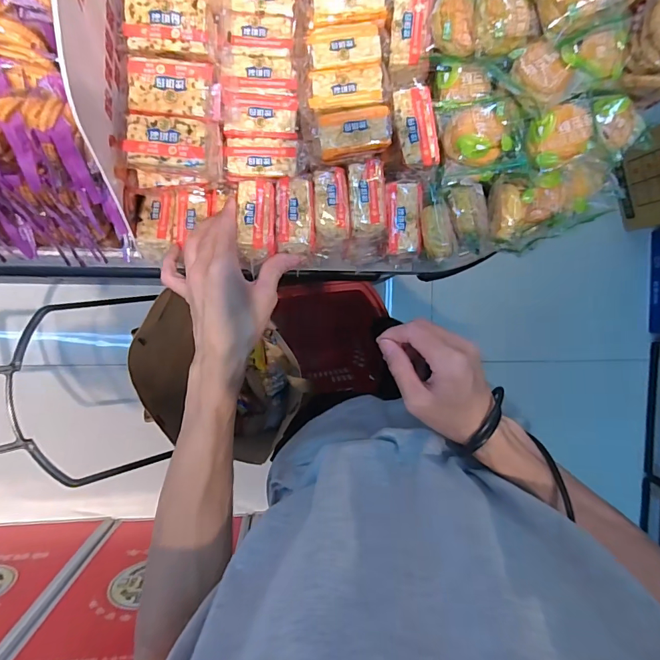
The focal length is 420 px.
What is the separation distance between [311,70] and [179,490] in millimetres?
406

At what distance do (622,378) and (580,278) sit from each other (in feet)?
1.321

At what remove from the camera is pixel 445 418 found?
0.372 m

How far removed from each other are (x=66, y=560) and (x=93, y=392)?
18.27 inches

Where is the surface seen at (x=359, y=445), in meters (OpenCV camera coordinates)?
(0.027, 0.107, 0.396)

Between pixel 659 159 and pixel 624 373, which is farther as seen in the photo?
pixel 624 373

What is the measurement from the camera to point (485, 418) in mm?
368

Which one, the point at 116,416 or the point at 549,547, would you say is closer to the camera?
the point at 549,547

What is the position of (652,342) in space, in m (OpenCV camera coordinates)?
(1.107, 0.042, 1.454)

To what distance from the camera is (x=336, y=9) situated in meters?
0.390

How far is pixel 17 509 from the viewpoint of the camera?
4.444 feet

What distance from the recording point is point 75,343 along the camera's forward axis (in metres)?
1.310

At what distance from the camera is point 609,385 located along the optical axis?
163.9 centimetres

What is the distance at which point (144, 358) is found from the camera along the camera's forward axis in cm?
60.8

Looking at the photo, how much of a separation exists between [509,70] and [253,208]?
0.877ft

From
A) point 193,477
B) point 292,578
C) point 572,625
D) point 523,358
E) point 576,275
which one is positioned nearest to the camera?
point 572,625

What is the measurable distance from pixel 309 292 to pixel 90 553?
2.858 feet

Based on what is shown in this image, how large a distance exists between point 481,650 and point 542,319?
1817 mm

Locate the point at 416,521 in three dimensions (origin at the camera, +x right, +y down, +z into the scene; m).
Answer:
(0.061, 0.135, 0.300)

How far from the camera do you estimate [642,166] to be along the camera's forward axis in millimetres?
1358

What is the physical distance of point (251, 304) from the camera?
0.397m

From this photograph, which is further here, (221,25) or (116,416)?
(116,416)

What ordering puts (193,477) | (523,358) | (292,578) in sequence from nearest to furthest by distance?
(292,578) → (193,477) → (523,358)
